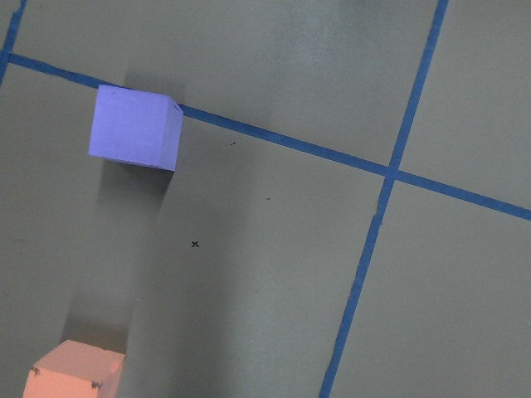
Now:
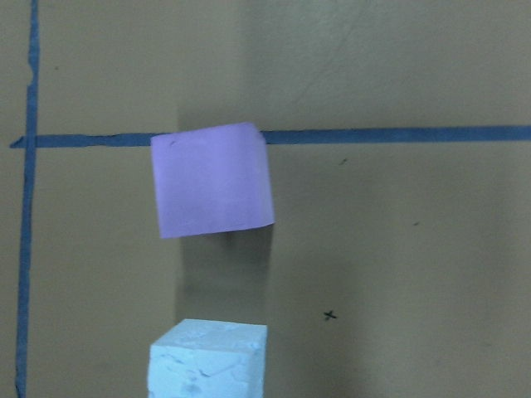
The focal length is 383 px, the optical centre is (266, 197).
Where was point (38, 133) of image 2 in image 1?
[13, 51]
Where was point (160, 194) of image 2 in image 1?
[95, 125]
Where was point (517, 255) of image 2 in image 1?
[323, 235]
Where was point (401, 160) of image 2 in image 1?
[271, 154]
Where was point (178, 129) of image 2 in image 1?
[122, 84]
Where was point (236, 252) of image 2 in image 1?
[141, 184]
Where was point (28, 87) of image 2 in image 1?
[14, 13]
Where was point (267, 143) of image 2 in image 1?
[184, 114]
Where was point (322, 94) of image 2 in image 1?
[232, 92]
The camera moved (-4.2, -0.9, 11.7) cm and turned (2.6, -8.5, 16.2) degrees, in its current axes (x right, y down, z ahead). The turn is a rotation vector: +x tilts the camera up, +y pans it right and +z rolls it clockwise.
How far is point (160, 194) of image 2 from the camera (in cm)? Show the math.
Match in image 1: (95, 125)
Lens distortion: small
With the camera's turn undone = (95, 125) rotated by (-2.6, 8.5, -16.2) degrees = (149, 186)
Shift in x = 149 − 160 = -11 px
Pixels from centre = 149 − 266 = -117 px
Depth = (focal length × move right − pixels from centre × move ahead) ÷ shift = (383 × (-4.2) − (-117) × 11.7) ÷ (-11) = (-1608.6 − (-1368.9)) ÷ (-11) = -239.7 ÷ (-11) = 21.8 cm
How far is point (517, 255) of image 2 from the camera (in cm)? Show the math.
Match in image 1: (323, 235)
Lens distortion: small
With the camera's turn undone = (323, 235) rotated by (-2.6, 8.5, -16.2) degrees = (394, 228)
Shift in x = 394 − 517 = -123 px
Pixels from centre = 394 − 266 = 128 px
Depth = (focal length × move right − pixels from centre × move ahead) ÷ shift = (383 × (-4.2) − 128 × 11.7) ÷ (-123) = (-1608.6 − 1497.6) ÷ (-123) = -3106.2 ÷ (-123) = 25.3 cm
